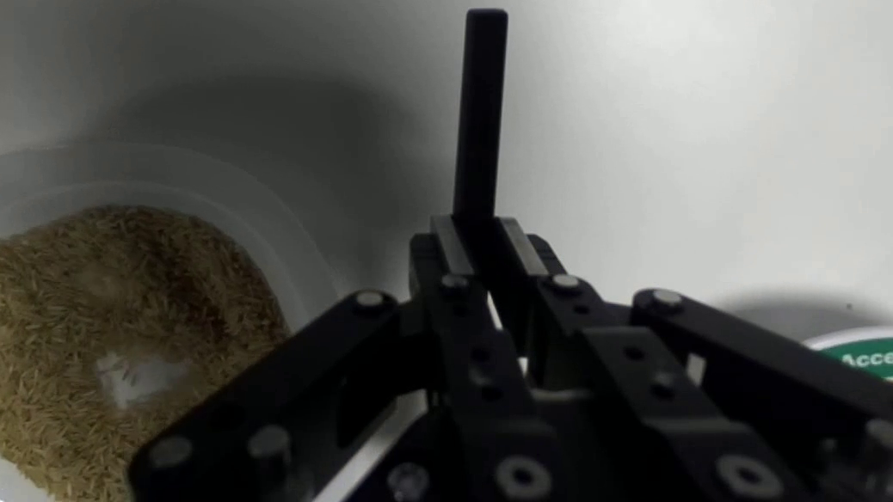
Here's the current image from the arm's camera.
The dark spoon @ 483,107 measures 0.4 inches across.
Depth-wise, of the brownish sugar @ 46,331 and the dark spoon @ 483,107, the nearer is the dark spoon.
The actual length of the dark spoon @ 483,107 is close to 2.1 inches.
